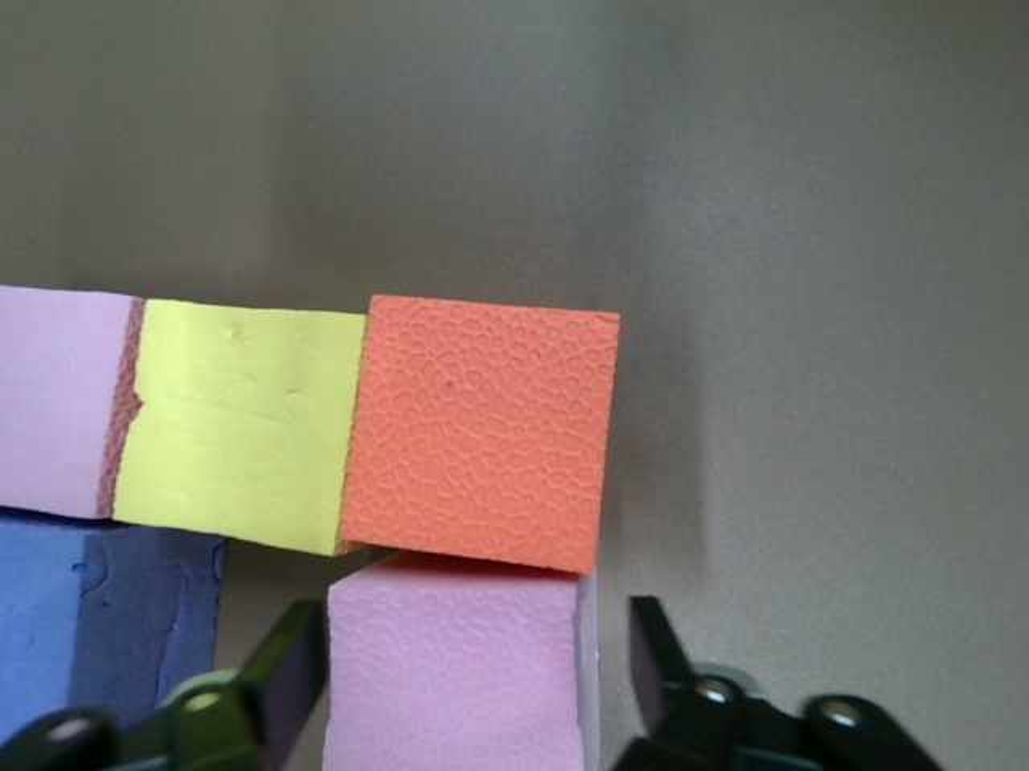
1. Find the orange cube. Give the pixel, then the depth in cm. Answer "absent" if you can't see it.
(479,431), 14.4 cm
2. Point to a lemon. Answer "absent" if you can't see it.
absent
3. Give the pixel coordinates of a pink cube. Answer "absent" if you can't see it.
(459,665)
